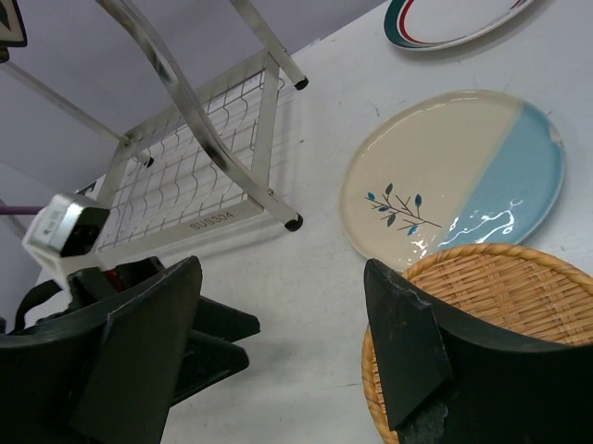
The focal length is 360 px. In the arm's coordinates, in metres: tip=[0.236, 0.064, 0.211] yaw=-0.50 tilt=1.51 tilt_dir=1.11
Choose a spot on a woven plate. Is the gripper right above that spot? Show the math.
Woven plate: pixel (515, 287)
Spot straight below the gripper: (426, 366)
Offset right in the picture ≈ 0.076 m
Offset up in the picture ≈ 0.044 m
Picture right, in the arm's axes = (cos(yaw), sin(yaw)) = (cos(-0.50), sin(-0.50)) = (0.878, -0.479)
Picture up, in the arm's axes = (-sin(yaw), cos(yaw)) = (0.479, 0.878)
Move = offset right * picture right + offset up * picture up = 0.076 * (0.878, -0.479) + 0.044 * (0.479, 0.878) = (0.088, 0.002) m
Goal = tip + move = (0.236, 0.064) + (0.088, 0.002) = (0.324, 0.066) m
Length of the move = sqrt(0.088^2 + 0.002^2) = 0.088 m
Lined up (within 0.02 m)? 0.088 >= 0.02, so no
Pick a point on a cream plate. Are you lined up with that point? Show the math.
Cream plate: pixel (464, 168)
Spot straight below the gripper: (426, 366)
Offset right in the picture ≈ 0.071 m
Offset up in the picture ≈ 0.169 m
Picture right, in the arm's axes = (cos(yaw), sin(yaw)) = (cos(-0.50), sin(-0.50)) = (0.878, -0.479)
Picture up, in the arm's axes = (-sin(yaw), cos(yaw)) = (0.479, 0.878)
Move = offset right * picture right + offset up * picture up = 0.071 * (0.878, -0.479) + 0.169 * (0.479, 0.878) = (0.143, 0.114) m
Goal = tip + move = (0.236, 0.064) + (0.143, 0.114) = (0.379, 0.178) m
Length of the move = sqrt(0.143^2 + 0.114^2) = 0.183 m
Lined up (within 0.02 m)? 0.183 >= 0.02, so no
